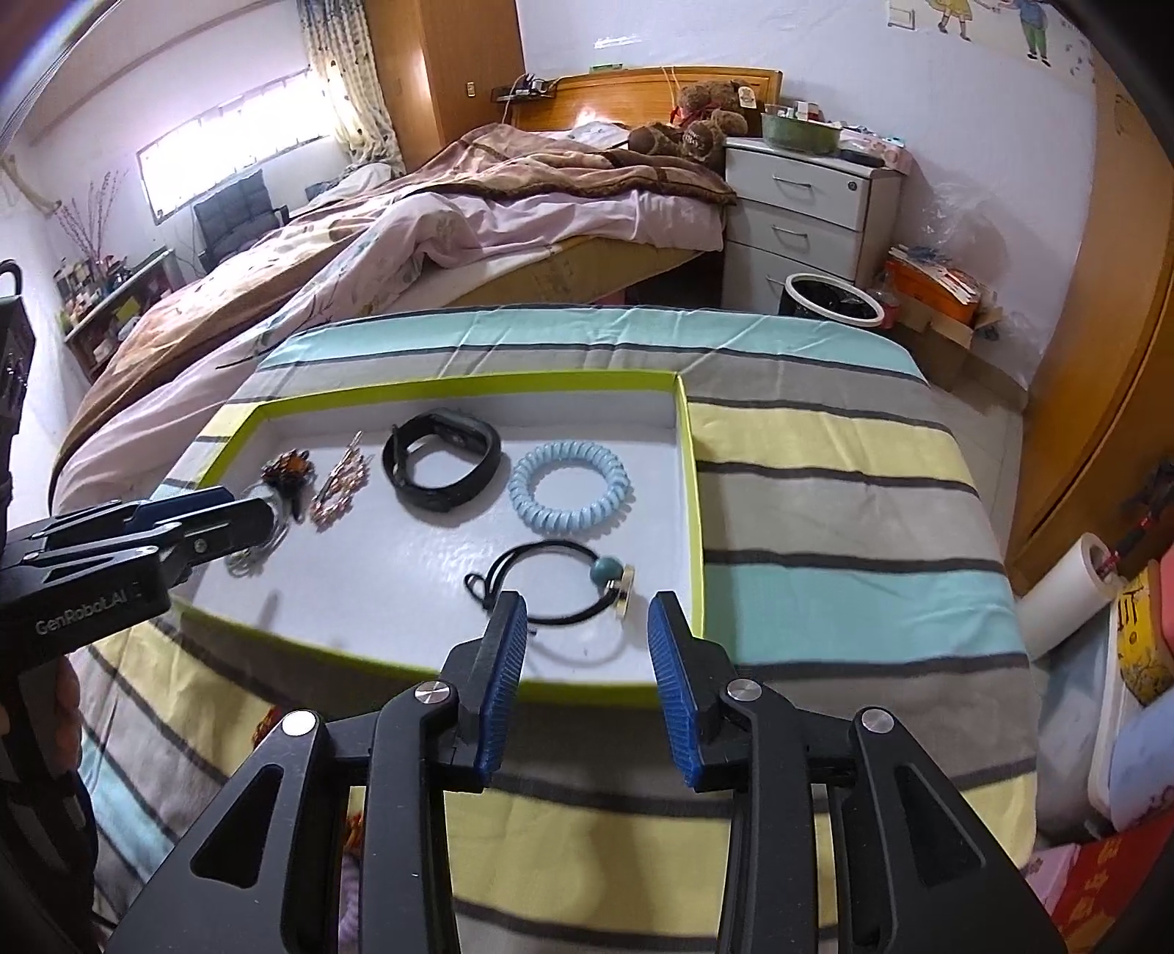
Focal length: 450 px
Input: Is the 4 cm opening of the gripper too small for the black wristband near (462, 432)?
Output: yes
Input: The striped cloth near (858, 584) stays put; if you carried the teal bead near (605, 568) there, would you move it right or left across the image?
Output: right
Input: To reach the black wristband near (462, 432), which way would the striped cloth near (858, 584) need to slide across the image, right or left?
Output: left
Input: In screen terms, is the black wristband near (462, 432) up or down from the striped cloth near (858, 584)?
Output: up
